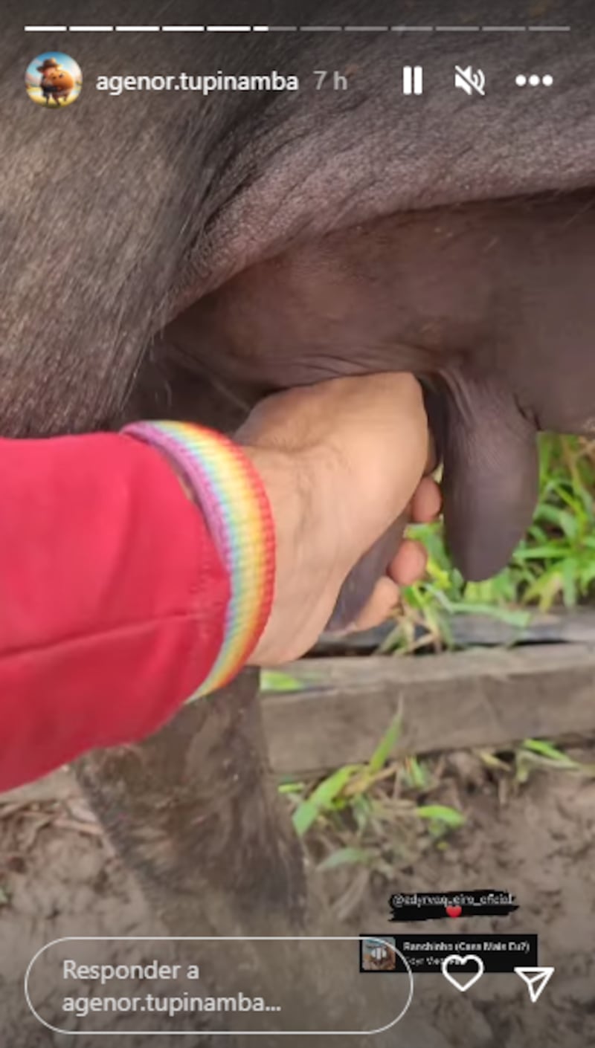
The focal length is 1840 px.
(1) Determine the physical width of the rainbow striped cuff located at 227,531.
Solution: approx. 1.8 cm
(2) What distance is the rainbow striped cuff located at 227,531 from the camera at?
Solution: approx. 53.8 cm
